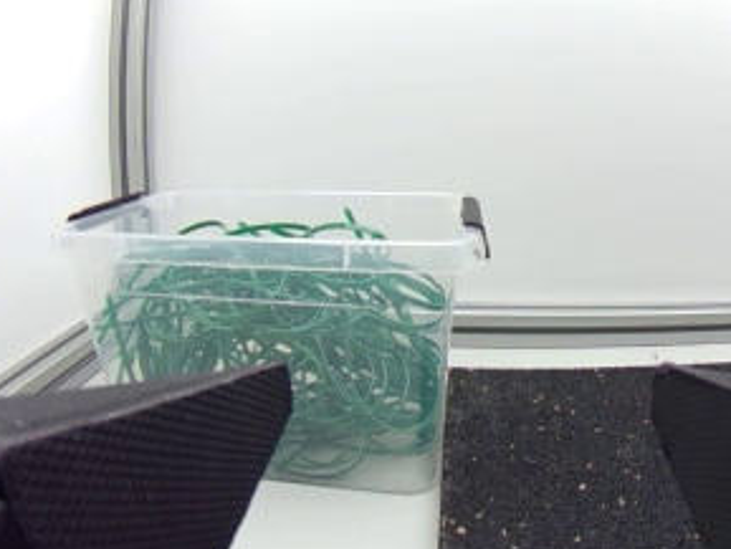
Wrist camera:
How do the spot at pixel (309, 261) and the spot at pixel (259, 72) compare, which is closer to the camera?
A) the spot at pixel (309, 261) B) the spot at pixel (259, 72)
A
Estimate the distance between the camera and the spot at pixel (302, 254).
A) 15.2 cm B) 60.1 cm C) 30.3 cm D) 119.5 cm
C
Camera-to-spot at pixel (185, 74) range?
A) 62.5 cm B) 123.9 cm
A
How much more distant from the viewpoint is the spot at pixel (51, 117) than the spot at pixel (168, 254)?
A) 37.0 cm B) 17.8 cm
B
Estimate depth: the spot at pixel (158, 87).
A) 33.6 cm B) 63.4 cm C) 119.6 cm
B
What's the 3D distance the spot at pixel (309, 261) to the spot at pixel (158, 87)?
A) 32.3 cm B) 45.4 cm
B
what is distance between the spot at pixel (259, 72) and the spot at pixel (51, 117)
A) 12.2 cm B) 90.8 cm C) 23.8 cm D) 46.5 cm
C
